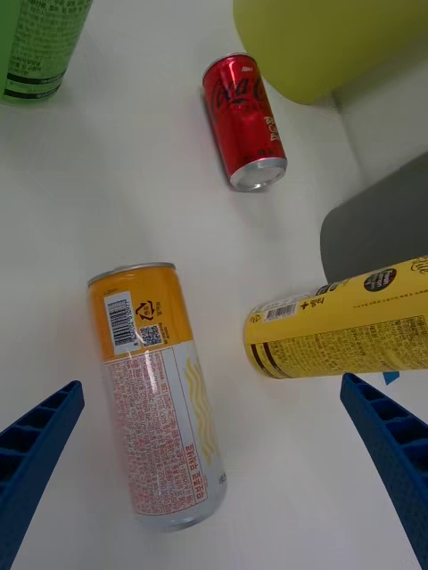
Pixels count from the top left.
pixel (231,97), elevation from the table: 38mm.
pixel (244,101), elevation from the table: 45mm.
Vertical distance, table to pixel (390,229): 81mm.
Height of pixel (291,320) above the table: 53mm.
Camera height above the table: 211mm.
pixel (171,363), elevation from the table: 51mm.
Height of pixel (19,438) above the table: 79mm.
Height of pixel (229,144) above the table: 24mm.
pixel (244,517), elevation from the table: 0mm.
